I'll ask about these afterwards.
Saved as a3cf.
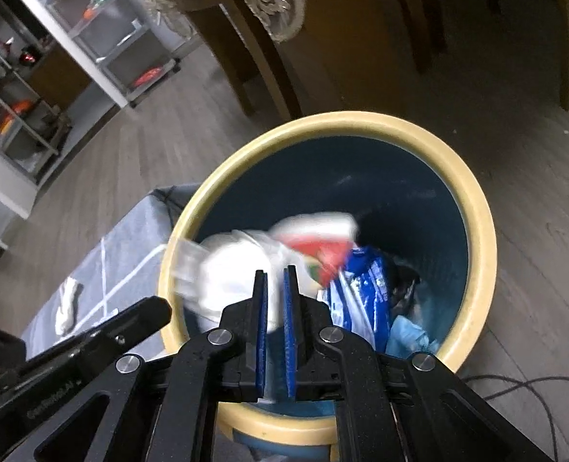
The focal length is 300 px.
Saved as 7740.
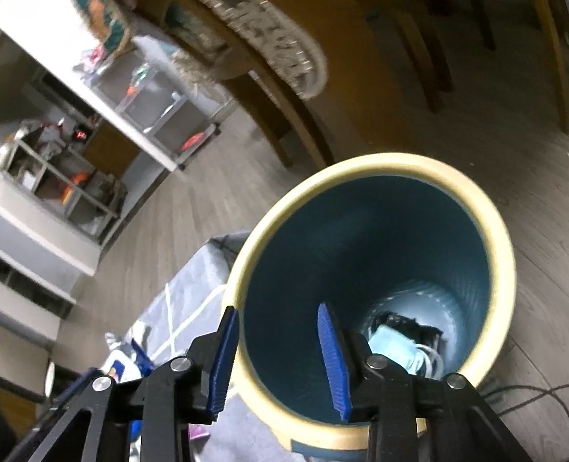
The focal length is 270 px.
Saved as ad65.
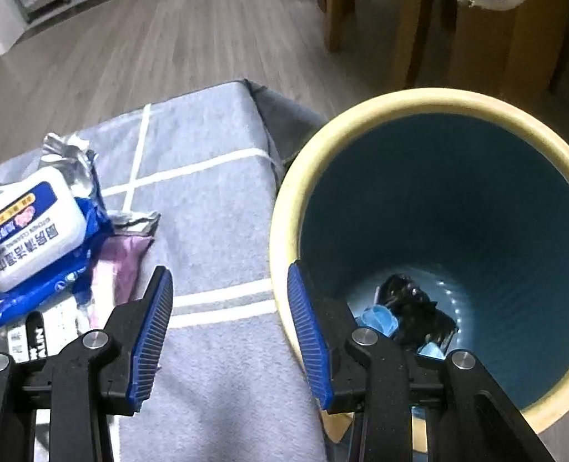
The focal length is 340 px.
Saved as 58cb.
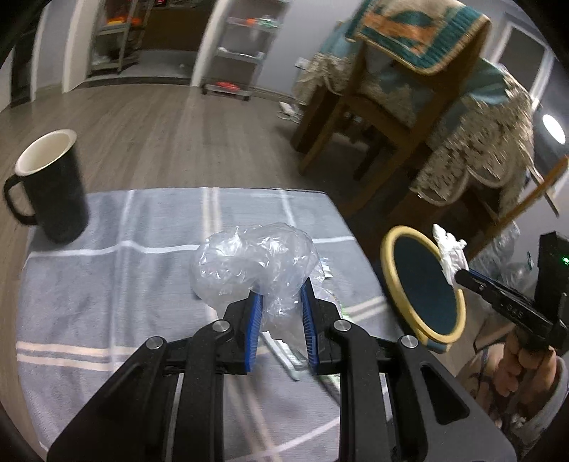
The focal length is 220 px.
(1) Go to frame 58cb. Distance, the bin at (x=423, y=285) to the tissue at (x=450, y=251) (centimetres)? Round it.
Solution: 21 centimeters
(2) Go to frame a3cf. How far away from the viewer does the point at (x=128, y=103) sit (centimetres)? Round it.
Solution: 146 centimeters
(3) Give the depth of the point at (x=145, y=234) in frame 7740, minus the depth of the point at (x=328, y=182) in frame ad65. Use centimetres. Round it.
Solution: 113 centimeters
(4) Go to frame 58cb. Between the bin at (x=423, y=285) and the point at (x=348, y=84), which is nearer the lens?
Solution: The bin at (x=423, y=285)
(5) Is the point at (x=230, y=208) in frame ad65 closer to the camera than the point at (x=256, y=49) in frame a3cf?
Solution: Yes
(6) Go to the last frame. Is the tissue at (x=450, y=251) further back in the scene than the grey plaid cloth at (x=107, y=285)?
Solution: Yes
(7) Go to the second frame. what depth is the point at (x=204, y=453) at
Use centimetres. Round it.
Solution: 21 centimeters
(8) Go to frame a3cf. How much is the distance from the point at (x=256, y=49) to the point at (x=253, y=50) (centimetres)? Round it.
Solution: 1 centimeter
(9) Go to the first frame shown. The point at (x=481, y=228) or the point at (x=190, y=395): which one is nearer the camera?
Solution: The point at (x=190, y=395)
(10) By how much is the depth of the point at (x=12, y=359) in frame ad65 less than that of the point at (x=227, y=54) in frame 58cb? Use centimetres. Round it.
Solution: 96 centimeters
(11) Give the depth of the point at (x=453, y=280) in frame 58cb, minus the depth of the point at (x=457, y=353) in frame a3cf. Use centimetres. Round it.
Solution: 6 centimeters
